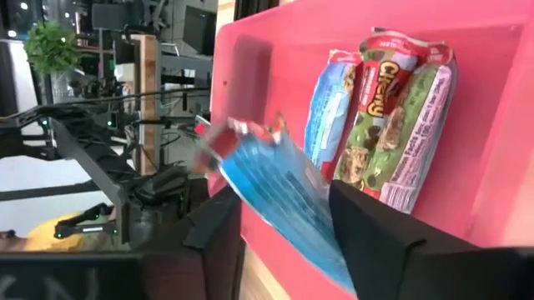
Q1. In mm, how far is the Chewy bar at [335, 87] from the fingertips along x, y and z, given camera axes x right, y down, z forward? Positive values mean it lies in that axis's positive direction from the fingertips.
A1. [42, -64, 96]

